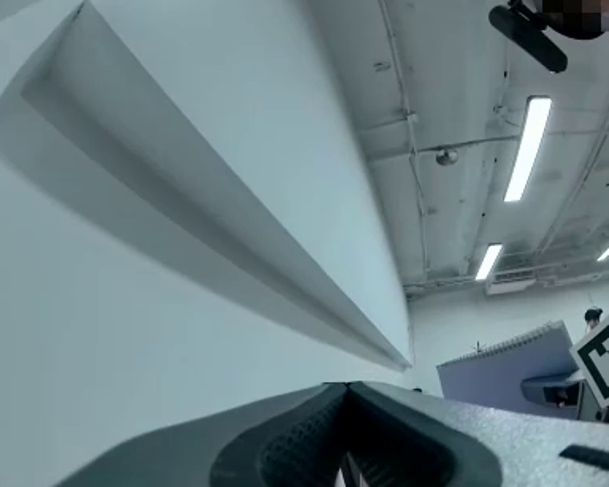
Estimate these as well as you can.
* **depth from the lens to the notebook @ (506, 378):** 23 centimeters
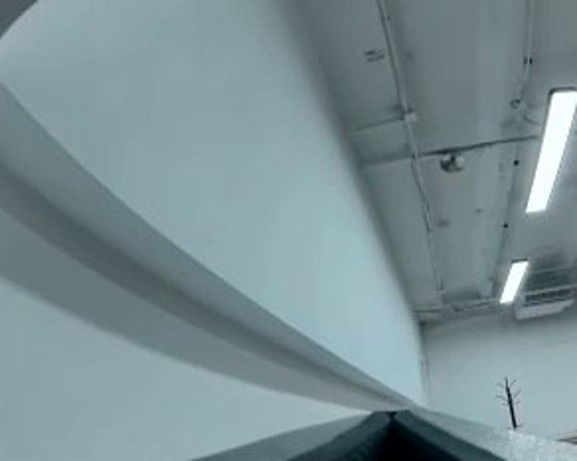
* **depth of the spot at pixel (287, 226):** 101 centimeters
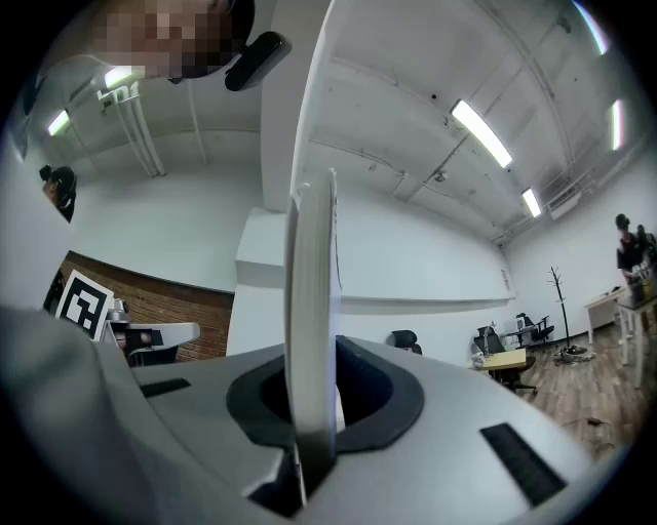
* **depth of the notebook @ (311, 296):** 7 centimeters
